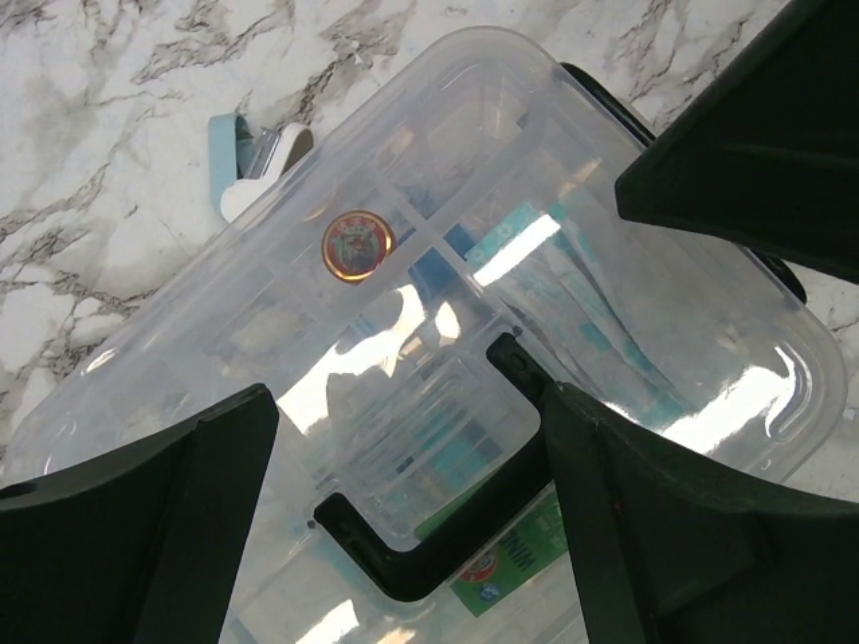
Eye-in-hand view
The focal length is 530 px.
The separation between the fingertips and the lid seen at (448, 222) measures 6 cm.
